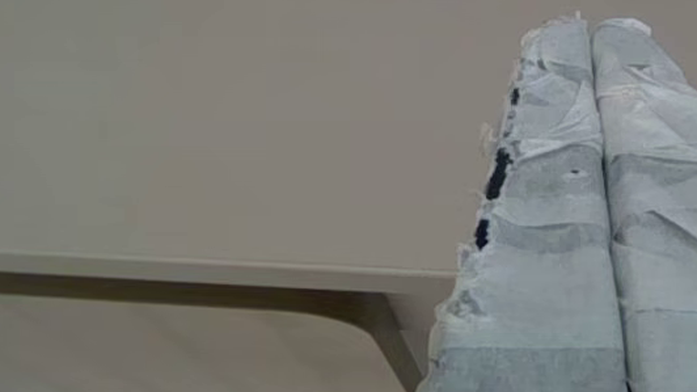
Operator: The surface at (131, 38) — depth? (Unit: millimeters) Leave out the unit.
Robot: 289
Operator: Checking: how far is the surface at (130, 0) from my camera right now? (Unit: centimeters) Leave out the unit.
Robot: 29.8
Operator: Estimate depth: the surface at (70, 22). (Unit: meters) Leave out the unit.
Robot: 0.298
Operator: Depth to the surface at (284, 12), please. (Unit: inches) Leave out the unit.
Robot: 11.2
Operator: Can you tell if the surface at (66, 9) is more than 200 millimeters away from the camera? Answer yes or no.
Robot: Yes
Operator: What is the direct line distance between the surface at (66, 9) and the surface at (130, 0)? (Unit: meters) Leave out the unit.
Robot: 0.021
